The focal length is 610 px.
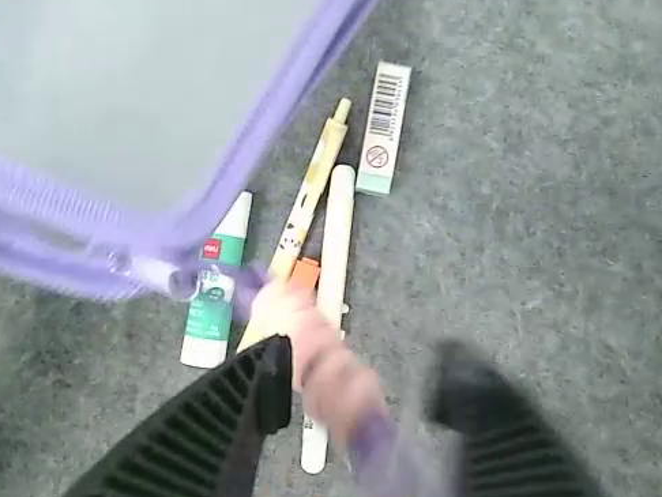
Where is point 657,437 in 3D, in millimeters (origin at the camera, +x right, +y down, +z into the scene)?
(154, 89, 285)

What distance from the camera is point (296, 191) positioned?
29.8 cm

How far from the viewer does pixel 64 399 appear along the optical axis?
0.293 metres

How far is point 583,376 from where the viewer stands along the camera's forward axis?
0.945 feet

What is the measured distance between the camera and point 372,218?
0.974 feet

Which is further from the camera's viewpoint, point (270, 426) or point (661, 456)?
point (661, 456)

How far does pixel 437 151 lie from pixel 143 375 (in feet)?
0.582

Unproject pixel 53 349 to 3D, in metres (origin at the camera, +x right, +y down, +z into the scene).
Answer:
(-0.131, 0.048, 0.294)

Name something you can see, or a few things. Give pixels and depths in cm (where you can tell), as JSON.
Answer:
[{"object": "white pen", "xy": [333, 241], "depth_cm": 28.7}, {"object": "yellow pen", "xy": [315, 180], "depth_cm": 29.0}, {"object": "translucent purple pouch", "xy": [104, 64]}, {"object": "blurred pink-and-purple strip", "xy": [349, 405]}, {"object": "small white barcoded stick", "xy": [382, 128], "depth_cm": 28.5}, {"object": "green-and-white glue stick", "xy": [213, 296], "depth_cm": 27.9}]

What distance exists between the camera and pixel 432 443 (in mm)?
287

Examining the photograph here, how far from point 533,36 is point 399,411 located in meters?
0.195

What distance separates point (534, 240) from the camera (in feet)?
0.965

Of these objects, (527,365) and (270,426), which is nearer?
(270,426)

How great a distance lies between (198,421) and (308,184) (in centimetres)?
19.6

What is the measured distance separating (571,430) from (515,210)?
0.108 metres

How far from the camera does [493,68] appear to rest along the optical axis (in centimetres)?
30.3

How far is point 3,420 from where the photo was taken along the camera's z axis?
0.959ft
